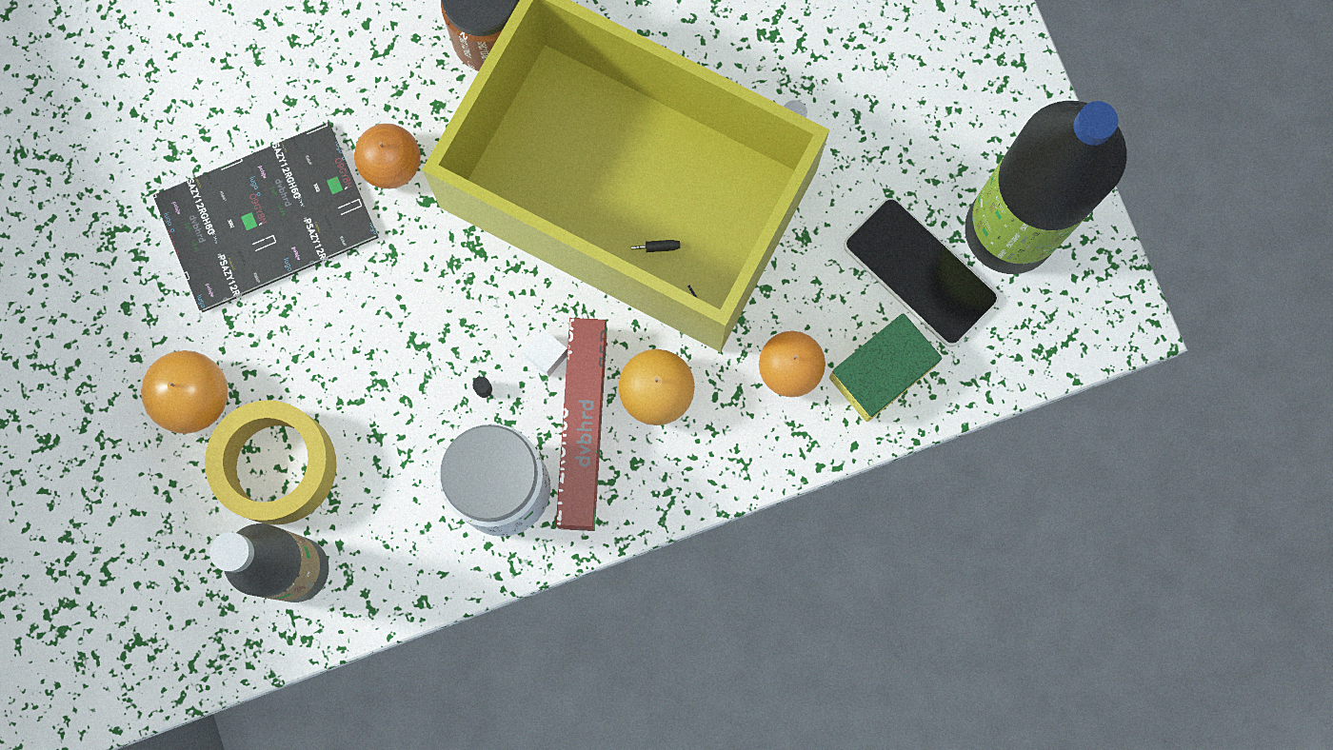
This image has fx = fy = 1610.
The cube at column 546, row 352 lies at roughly 1.48 meters from the camera.
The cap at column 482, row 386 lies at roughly 1.47 meters from the camera.
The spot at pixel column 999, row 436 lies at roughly 2.38 meters from the camera.
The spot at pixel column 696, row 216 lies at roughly 1.53 meters from the camera.
